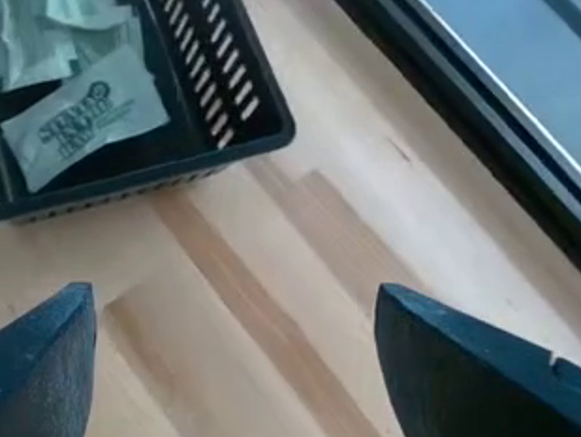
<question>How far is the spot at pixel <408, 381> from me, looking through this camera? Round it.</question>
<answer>Roughly 10 cm</answer>
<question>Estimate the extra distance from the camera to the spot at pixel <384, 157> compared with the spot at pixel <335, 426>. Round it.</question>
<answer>Roughly 5 cm</answer>
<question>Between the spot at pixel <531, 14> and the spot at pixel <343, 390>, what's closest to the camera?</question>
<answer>The spot at pixel <343, 390></answer>
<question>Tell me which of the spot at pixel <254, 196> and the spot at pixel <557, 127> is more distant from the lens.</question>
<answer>The spot at pixel <557, 127></answer>
